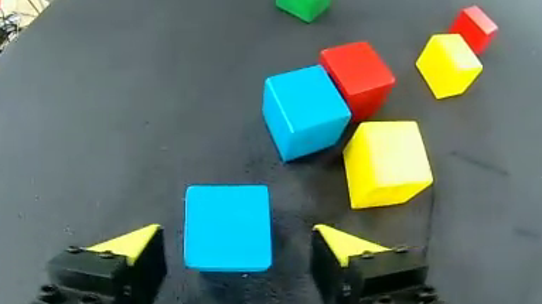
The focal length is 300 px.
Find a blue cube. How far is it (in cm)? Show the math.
Pixel: (227, 228)
Opposite edges: (184, 228), (271, 228)
Apparent size = 271 - 184 = 87 px
Actual size ≈ 3.0 cm
Depth = focal length * actual size / apparent size = 300 * 3.0 / 87 = 10.3 cm
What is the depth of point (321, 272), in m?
0.091
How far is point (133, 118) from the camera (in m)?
0.155
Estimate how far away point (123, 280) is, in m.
0.070
